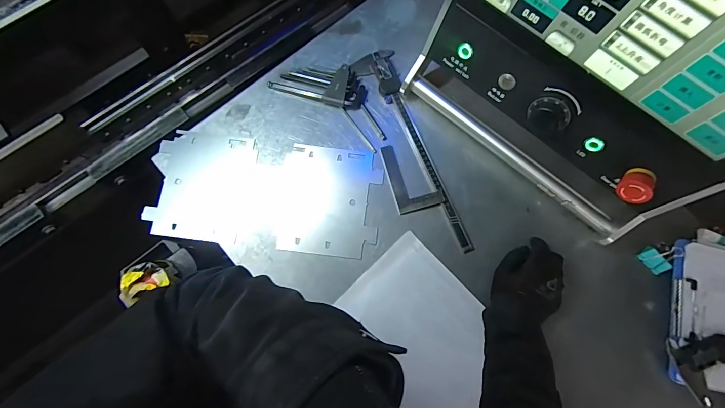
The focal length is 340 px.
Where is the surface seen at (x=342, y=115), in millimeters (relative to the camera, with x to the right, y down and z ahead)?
(-37, -165, 635)

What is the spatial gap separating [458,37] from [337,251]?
0.384 m

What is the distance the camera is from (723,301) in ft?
1.831

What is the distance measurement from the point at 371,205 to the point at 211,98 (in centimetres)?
40.3

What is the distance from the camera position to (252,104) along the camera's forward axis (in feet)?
2.099

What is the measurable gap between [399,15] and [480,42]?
267 mm

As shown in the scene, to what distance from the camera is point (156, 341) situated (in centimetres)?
26.4

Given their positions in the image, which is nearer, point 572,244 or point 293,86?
point 572,244

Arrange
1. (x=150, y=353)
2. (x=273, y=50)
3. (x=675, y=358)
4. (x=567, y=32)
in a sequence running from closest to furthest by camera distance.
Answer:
(x=150, y=353) < (x=567, y=32) < (x=675, y=358) < (x=273, y=50)

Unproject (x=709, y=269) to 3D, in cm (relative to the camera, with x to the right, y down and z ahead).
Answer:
(57.2, 10.8, 56.6)

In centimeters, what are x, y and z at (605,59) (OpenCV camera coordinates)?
(28.6, -17.0, 40.4)

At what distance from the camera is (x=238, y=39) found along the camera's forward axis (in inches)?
25.53

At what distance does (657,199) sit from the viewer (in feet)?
1.589

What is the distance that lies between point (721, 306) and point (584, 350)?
0.779ft

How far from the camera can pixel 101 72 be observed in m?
0.800

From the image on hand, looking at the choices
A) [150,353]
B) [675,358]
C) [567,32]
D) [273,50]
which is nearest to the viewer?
[150,353]

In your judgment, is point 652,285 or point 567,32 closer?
point 567,32

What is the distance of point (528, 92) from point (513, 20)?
103 millimetres

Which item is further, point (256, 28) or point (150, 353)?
point (256, 28)

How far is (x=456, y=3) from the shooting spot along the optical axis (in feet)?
1.553

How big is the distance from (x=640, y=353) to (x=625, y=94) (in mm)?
407

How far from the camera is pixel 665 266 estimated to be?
1.883 ft

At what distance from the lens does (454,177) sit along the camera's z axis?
616mm
